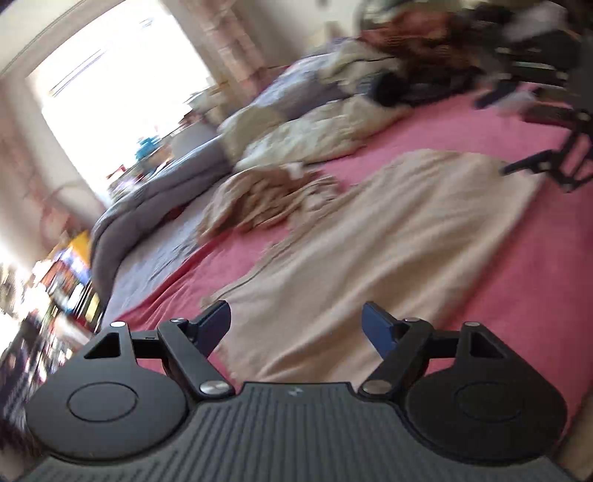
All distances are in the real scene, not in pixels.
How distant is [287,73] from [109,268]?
52.26 inches

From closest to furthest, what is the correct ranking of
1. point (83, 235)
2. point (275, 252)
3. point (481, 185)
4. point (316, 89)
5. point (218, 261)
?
point (481, 185)
point (275, 252)
point (218, 261)
point (316, 89)
point (83, 235)

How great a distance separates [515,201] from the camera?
224 millimetres

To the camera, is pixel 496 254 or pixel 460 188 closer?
pixel 496 254

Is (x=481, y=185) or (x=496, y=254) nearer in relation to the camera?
(x=496, y=254)

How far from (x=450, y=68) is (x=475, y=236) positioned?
2.382 ft

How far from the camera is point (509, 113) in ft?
1.260

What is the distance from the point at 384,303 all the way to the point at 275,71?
2467 mm

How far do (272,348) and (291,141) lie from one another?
2.071ft

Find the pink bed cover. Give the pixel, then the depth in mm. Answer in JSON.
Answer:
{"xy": [519, 278], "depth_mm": 169}

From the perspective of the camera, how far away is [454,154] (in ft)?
1.078

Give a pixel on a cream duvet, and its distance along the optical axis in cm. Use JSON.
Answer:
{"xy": [315, 137], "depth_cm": 68.0}

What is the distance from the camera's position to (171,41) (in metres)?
2.311

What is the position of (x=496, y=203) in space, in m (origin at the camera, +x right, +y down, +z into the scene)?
(0.213, -0.041, 0.240)

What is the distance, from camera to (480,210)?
0.247 m

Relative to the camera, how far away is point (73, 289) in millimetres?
1435

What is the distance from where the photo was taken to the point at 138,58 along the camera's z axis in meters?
2.211

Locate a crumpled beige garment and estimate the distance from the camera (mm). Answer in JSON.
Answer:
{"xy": [267, 196], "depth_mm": 515}

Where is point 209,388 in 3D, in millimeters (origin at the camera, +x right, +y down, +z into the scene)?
(-22, 37, 61)

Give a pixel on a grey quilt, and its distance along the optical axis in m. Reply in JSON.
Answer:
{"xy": [148, 208], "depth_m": 0.944}

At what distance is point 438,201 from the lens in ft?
0.969
